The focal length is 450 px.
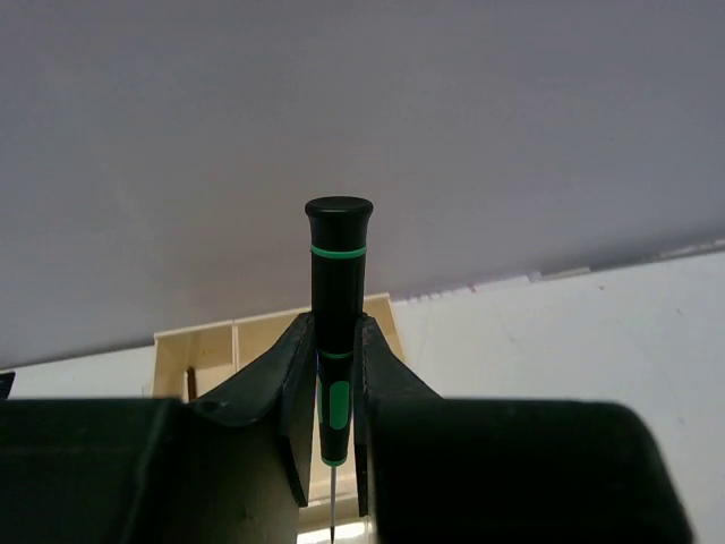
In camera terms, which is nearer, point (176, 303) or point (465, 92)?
point (465, 92)

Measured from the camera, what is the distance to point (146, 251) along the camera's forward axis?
393 mm

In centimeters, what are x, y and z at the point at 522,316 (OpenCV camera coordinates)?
(18.7, 4.5, 49.2)

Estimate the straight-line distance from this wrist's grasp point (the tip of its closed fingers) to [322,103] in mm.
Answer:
214

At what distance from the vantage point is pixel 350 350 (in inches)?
5.60

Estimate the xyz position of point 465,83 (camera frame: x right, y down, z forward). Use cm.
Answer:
(8.0, -14.0, 32.1)

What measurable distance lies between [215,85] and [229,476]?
28.7 cm

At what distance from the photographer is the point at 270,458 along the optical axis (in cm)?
6.7

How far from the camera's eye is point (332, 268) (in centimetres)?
12.9

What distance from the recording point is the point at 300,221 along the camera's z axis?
1.311 ft

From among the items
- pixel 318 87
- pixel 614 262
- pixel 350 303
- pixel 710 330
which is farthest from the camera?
pixel 614 262

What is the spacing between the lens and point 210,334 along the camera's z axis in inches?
16.56

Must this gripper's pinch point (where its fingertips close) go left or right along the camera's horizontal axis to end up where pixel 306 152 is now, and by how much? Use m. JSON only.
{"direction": "left", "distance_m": 0.031}

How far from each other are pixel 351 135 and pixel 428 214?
123mm

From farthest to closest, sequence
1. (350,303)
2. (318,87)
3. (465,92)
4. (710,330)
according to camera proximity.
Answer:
(710,330) → (465,92) → (318,87) → (350,303)

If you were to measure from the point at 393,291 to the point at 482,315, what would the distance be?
0.334 feet

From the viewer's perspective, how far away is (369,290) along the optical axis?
19.75 inches

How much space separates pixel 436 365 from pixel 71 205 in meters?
0.359

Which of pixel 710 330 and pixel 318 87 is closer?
pixel 318 87

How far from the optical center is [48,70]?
26.2 centimetres

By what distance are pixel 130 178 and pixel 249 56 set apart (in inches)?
5.21

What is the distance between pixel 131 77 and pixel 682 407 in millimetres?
540

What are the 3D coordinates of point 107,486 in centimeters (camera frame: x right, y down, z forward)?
(-1.7, 1.5, 3.1)

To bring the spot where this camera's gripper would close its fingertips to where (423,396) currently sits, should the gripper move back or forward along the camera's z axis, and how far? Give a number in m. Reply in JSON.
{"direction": "back", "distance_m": 0.069}

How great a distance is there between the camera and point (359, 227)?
0.126 metres

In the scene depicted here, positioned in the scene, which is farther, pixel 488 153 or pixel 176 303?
pixel 176 303

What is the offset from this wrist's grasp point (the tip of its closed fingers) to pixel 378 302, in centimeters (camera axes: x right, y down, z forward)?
(2.9, 0.8, 27.7)
